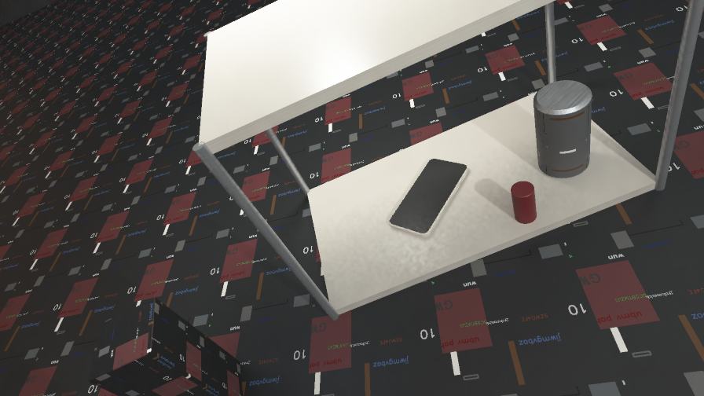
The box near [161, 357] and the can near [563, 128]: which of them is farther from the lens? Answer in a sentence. Of the box near [161, 357] and the can near [563, 128], the more remote from the camera is the can.
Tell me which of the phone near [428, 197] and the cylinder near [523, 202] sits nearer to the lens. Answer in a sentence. Comparing the phone near [428, 197] and the cylinder near [523, 202], the smaller distance from the camera belongs to the cylinder.
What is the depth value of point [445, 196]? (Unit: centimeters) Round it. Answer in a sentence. The z-distance from the camera to point [445, 196] is 65 centimeters.
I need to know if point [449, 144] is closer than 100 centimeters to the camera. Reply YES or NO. YES.
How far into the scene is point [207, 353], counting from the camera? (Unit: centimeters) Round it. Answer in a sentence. From the lens, point [207, 353] is about 54 centimeters away.
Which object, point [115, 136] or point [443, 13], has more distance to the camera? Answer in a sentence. Seen from the camera, of point [115, 136] and point [443, 13] the further one is point [115, 136].
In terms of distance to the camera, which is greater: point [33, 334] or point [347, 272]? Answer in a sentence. In terms of distance to the camera, between point [33, 334] and point [347, 272] the larger belongs to point [33, 334].
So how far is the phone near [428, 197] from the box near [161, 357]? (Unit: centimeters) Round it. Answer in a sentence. distance from the phone near [428, 197] to the box near [161, 357] is roughly 41 centimeters
